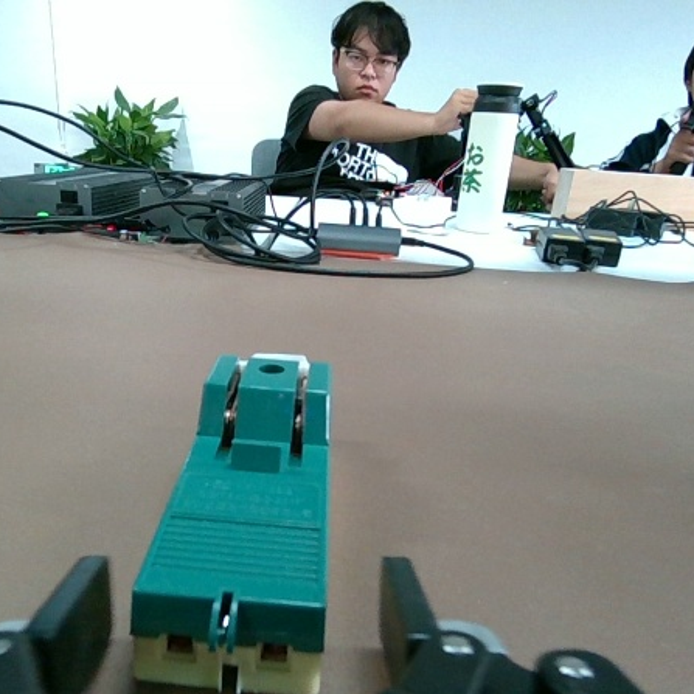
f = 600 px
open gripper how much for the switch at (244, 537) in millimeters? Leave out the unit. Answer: 43
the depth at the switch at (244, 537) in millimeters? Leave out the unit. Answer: 149
